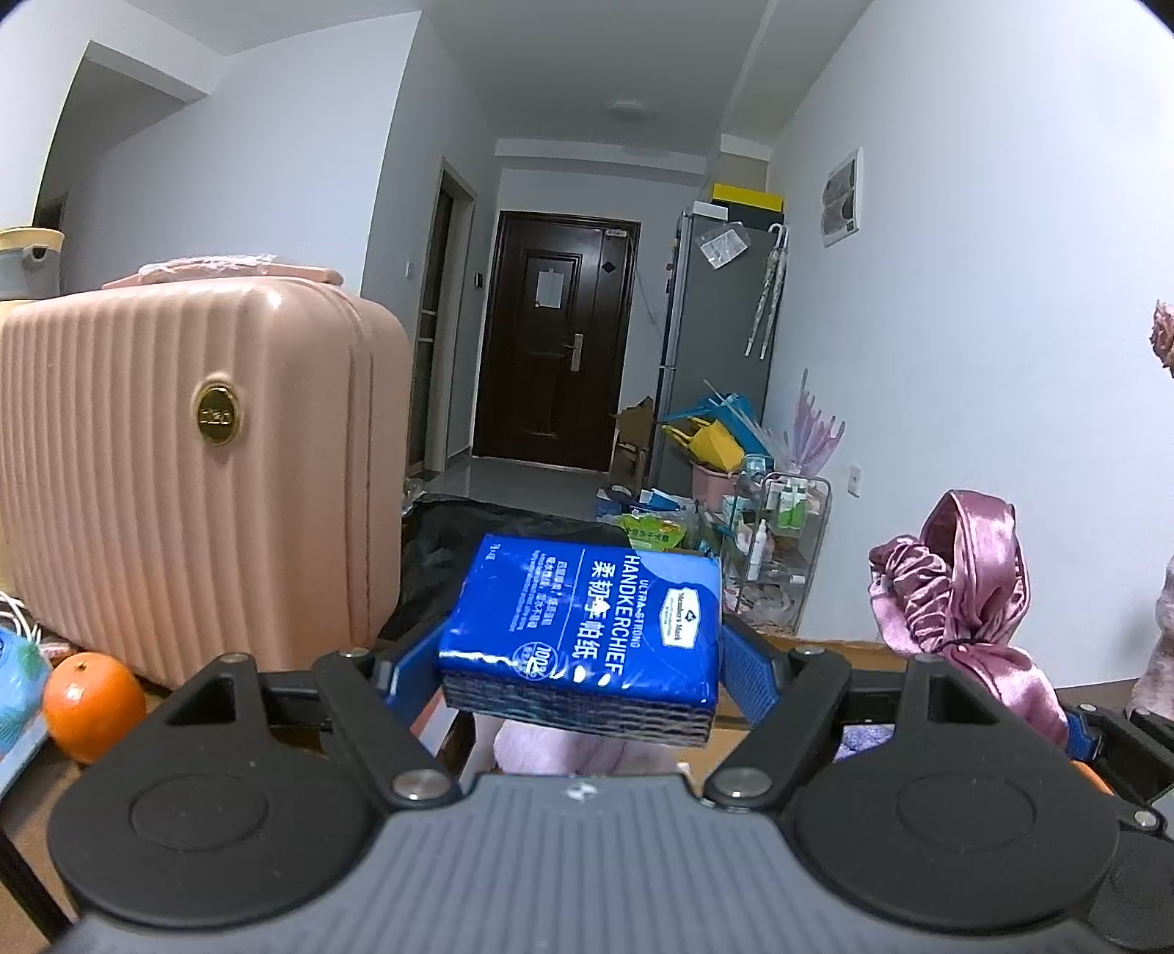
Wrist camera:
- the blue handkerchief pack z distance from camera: 133 mm
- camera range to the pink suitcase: 202 mm
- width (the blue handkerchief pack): 67 mm
